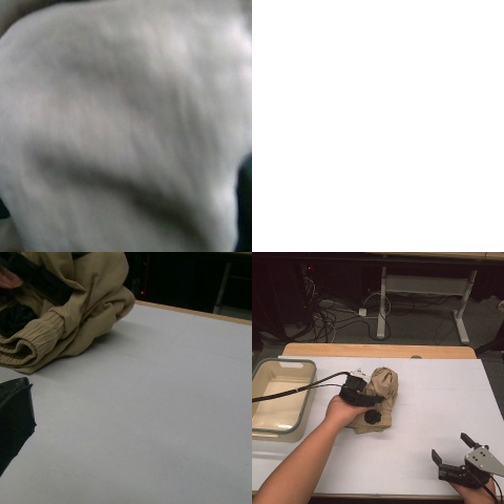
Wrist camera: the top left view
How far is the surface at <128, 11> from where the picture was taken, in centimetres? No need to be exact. From the viewpoint of this photo, the surface at <128, 11> is 7 cm away.
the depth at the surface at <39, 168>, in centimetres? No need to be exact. The distance from the camera to the surface at <39, 168> is 7 cm.
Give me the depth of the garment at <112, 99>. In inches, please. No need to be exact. From the lens, the garment at <112, 99> is about 3 in away.
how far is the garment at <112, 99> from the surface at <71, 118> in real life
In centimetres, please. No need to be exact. The surface at <71, 118> and the garment at <112, 99> sit about 1 cm from each other.
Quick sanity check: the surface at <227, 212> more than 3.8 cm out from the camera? Yes
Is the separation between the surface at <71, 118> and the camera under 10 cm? Yes
